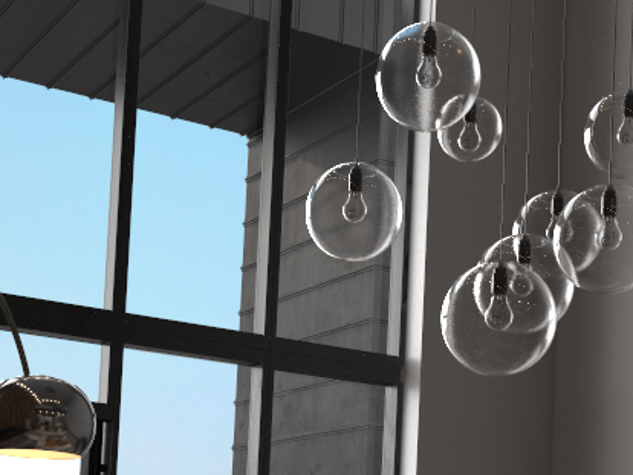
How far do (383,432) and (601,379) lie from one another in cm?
126

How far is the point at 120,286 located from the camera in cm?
674

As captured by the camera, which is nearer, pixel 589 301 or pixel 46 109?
pixel 46 109

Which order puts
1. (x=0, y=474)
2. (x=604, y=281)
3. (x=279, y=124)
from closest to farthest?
(x=604, y=281) → (x=0, y=474) → (x=279, y=124)

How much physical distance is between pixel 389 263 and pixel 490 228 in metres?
0.61

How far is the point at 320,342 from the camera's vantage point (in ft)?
24.3

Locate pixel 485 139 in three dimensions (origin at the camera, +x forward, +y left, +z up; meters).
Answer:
(3.54, -0.43, 0.24)

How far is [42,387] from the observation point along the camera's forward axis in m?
3.60

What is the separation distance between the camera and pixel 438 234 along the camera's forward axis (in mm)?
7615

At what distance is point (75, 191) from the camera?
6.85 metres

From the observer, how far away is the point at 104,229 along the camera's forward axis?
6.88m

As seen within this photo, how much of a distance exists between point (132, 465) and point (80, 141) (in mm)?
1633

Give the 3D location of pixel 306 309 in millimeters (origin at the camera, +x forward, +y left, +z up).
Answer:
(7391, 54, -391)

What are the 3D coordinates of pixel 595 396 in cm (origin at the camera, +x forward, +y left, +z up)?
(752, -157, -88)

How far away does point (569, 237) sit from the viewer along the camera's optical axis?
2.95 meters

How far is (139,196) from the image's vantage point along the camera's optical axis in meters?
7.03

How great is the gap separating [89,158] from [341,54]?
5.56 ft

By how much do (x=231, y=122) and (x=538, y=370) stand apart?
2243 millimetres

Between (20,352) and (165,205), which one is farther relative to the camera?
(165,205)

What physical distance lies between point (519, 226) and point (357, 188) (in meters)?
0.58

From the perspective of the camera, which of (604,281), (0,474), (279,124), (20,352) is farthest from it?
(279,124)

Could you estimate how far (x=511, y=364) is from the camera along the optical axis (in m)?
2.74
